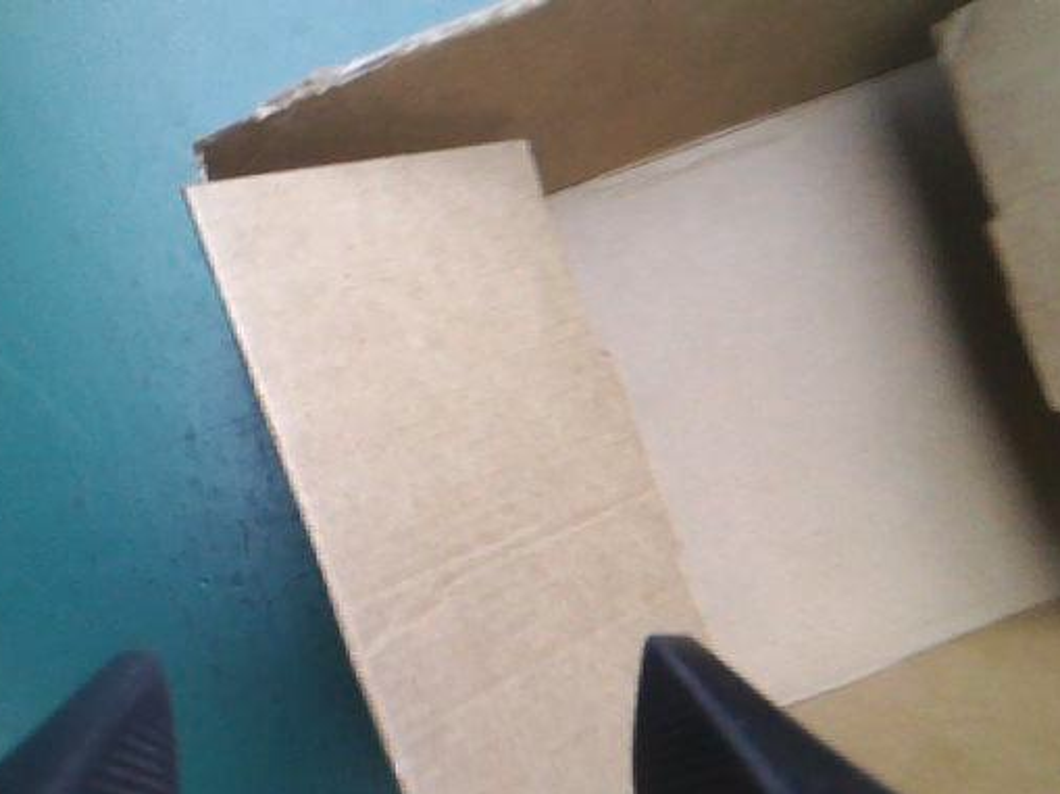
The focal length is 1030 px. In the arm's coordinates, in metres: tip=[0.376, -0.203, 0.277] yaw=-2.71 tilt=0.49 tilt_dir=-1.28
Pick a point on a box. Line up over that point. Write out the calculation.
Box: at (621, 317)
Going straight down, the gripper lands at: (351, 628)
Offset right in the image ≈ 0.086 m
Offset up in the image ≈ 0.094 m
Image right, in the arm's axes = (cos(yaw), sin(yaw)) = (cos(-2.71), sin(-2.71)) = (-0.908, -0.418)
Image up, in the arm's axes = (-sin(yaw), cos(yaw)) = (0.418, -0.908)
Move = offset right × image right + offset up × image up = 0.086 × (-0.908, -0.418) + 0.094 × (0.418, -0.908) = (-0.039, -0.121) m
Target = tip + move = (0.376, -0.203) + (-0.039, -0.121) = (0.337, -0.324) m
Distance to move = √((-0.039)² + (-0.121)²) = 0.127 m
Lined up already (within 0.02 m)? 0.127 ≥ 0.02, so no
